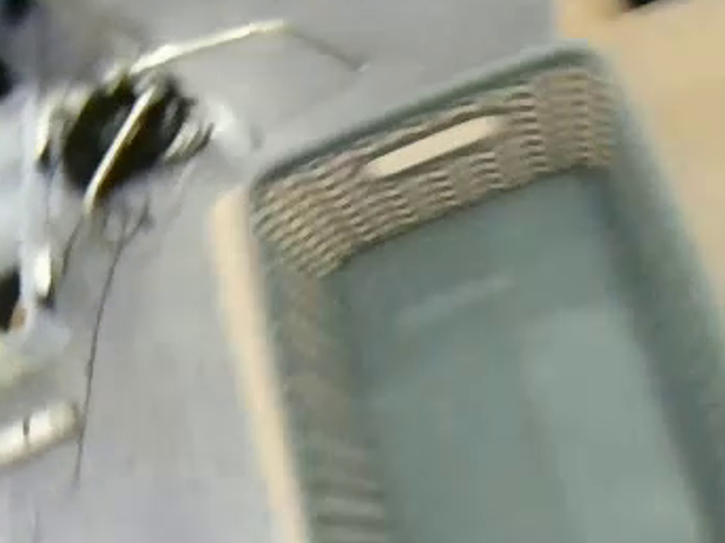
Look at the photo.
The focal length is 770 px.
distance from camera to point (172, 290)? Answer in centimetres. ~170 cm
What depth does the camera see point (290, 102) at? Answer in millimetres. ~1774 mm
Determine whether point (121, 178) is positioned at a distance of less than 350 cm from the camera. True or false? true
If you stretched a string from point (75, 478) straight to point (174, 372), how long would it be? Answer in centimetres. ~35 cm
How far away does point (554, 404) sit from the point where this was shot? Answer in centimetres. ~46 cm
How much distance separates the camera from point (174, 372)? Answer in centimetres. ~162 cm
